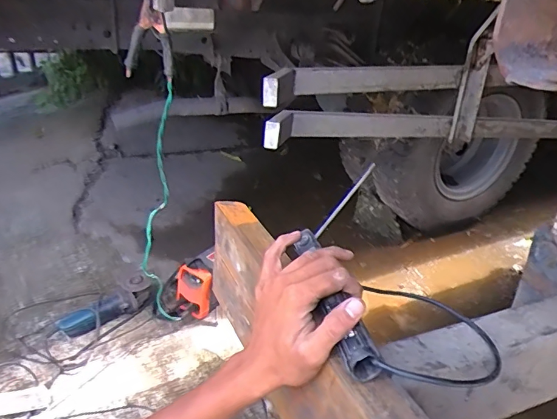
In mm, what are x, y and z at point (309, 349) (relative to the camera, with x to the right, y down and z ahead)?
(25, 112, 353)

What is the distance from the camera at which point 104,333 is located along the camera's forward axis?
1259 mm

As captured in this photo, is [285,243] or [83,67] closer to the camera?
[285,243]

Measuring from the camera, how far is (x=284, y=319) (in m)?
0.38

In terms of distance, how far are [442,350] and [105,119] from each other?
2156 mm

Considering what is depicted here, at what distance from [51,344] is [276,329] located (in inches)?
42.68

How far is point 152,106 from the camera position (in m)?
1.49

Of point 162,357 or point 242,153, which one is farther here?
point 242,153

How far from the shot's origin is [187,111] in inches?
61.90

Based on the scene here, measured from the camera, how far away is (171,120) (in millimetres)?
1648

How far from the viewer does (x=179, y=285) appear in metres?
1.32

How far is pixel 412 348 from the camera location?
1.281 ft

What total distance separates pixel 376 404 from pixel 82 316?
1.14 metres

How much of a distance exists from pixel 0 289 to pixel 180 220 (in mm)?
654

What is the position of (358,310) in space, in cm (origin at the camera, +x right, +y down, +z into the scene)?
(6.4, 8.1, 35.4)

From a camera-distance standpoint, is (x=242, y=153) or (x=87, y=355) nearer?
(x=87, y=355)

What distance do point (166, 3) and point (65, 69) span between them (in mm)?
2111

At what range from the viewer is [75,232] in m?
1.65

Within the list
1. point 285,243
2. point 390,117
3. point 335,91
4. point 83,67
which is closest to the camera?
point 285,243

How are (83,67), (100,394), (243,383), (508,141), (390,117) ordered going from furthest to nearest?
(83,67) > (508,141) > (100,394) > (390,117) > (243,383)

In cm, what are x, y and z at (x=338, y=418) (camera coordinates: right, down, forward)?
(5.0, 17.3, 36.6)

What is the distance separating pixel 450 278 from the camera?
1.66 m

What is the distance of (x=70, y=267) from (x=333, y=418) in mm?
1349
